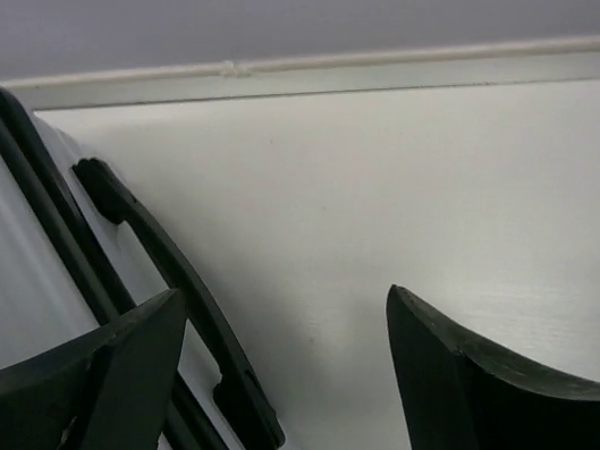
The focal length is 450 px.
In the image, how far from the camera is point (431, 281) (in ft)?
0.984

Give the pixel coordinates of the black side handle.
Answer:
(247, 417)

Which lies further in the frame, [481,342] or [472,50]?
[472,50]

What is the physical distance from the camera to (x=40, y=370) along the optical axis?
80mm

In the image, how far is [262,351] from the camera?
31.6 centimetres

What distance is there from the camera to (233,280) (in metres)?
0.332

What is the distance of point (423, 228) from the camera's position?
0.310 meters

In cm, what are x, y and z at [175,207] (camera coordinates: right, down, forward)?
(-9.9, -1.3, 35.6)

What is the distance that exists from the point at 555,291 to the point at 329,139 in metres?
0.185

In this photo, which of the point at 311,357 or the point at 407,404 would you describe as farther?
the point at 311,357

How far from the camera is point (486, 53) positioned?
1.098ft

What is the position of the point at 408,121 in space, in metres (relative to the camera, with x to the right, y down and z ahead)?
(0.079, -0.075, 0.328)

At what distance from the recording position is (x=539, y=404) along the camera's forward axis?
0.182 feet

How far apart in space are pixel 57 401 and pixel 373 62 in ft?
1.119

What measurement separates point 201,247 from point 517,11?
27.8 cm

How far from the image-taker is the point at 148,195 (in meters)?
0.365

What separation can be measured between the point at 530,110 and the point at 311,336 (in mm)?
219
